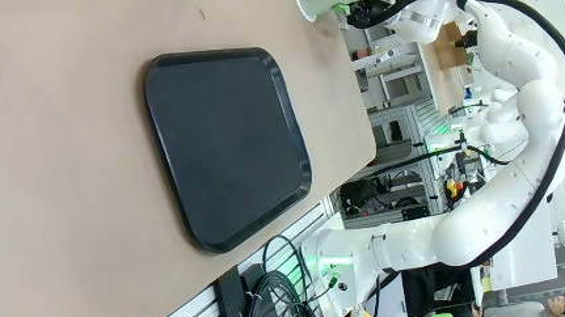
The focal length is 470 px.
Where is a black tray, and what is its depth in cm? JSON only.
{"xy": [219, 104], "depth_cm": 66.6}
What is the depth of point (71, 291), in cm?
42.2
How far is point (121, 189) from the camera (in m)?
0.50
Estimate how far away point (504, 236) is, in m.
0.87
